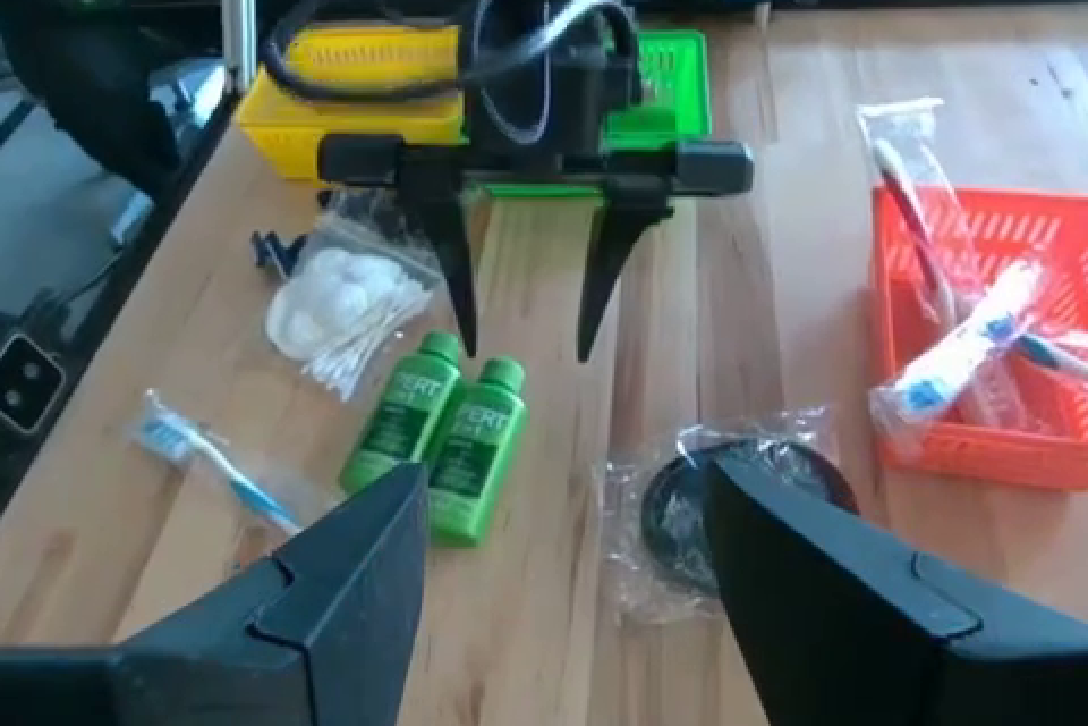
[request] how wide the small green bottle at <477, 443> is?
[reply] ~36 mm.
